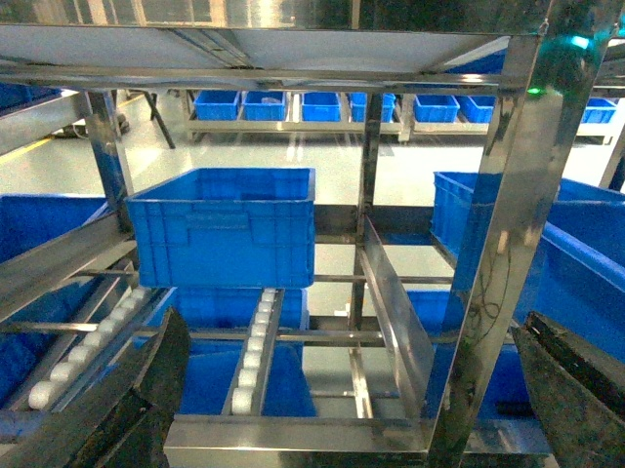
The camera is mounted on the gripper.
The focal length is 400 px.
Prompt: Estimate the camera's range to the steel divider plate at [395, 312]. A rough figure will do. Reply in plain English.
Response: The steel divider plate at [395, 312] sits 0.66 m from the camera.

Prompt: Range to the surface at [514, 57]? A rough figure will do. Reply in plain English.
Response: The surface at [514, 57] appears at a camera distance of 0.22 m.

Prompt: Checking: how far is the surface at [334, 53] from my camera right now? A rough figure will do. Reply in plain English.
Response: The surface at [334, 53] is at a depth of 0.34 m.

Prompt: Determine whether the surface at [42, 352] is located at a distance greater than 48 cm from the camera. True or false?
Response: true

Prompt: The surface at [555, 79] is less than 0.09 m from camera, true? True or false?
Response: false

